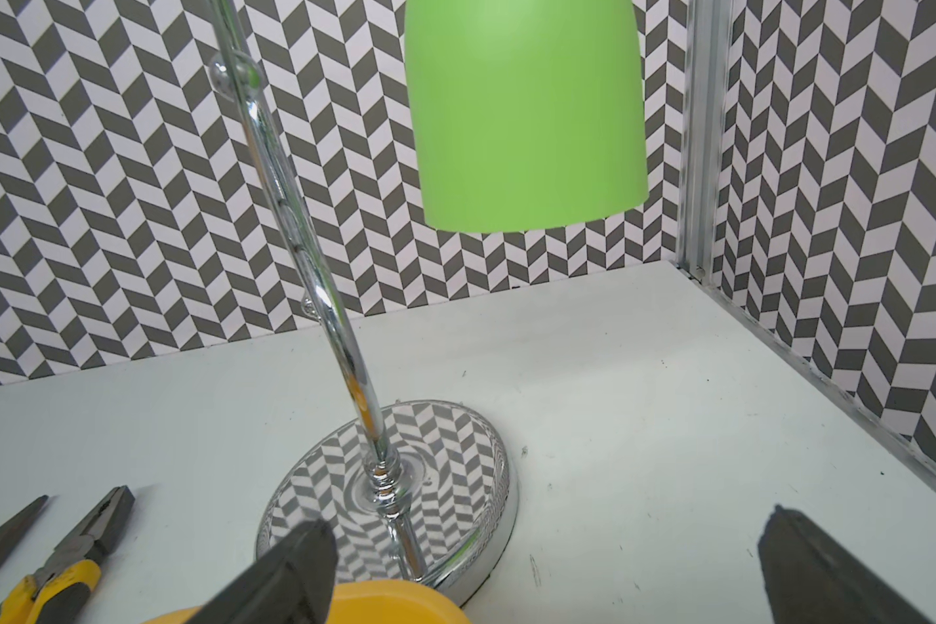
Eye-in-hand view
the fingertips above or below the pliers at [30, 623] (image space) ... above
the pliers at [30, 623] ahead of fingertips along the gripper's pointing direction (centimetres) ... 6.0
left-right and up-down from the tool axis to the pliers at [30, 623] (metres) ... left 0.244 / down 0.152
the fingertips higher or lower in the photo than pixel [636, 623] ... higher
